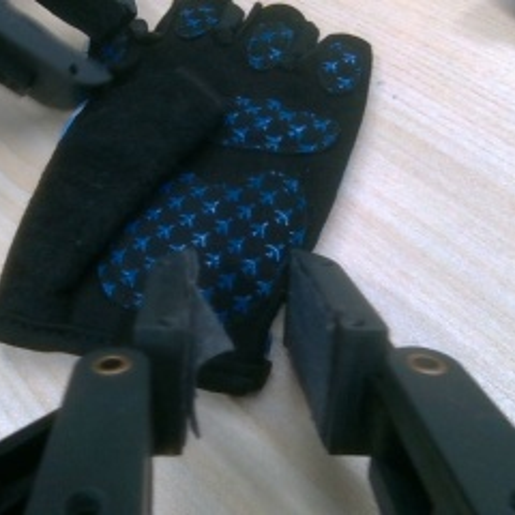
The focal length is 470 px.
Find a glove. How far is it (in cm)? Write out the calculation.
Location: (232, 202)
Edge pixels: (61, 141), (316, 239)
Apparent size = √((316 − 61)² + (239 − 141)²) = 273 px
True size ≈ 7.4 cm
Depth = focal length × true size / apparent size = 470 × 7.4 / 273 = 12.7 cm
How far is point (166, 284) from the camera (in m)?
0.082
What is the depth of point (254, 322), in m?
0.096
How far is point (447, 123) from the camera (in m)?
0.126
